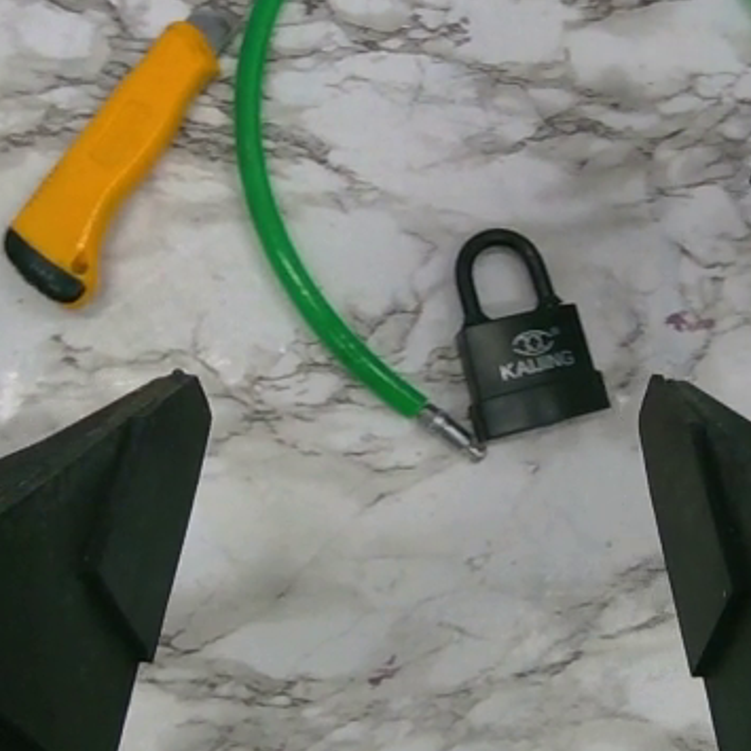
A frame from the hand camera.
Q: If the image is turned a quarter turn clockwise, does the yellow utility knife at pixel (56, 235) end up higher or lower than the black padlock at pixel (529, 373)? Format: JSON
A: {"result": "higher"}
Q: If the black padlock at pixel (529, 373) and the yellow utility knife at pixel (56, 235) exchange spots in this image, where does the black padlock at pixel (529, 373) sit relative to the yellow utility knife at pixel (56, 235), right or left? Format: JSON
A: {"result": "left"}
Q: Picture a shutter sliding down over the image from the top. Which gets covered first: the yellow utility knife at pixel (56, 235) or the black padlock at pixel (529, 373)? Format: JSON
A: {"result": "the yellow utility knife"}
Q: If a printer prints this photo starting from its bottom edge, which of the black padlock at pixel (529, 373) or the yellow utility knife at pixel (56, 235) gets printed first? Format: JSON
A: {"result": "the black padlock"}
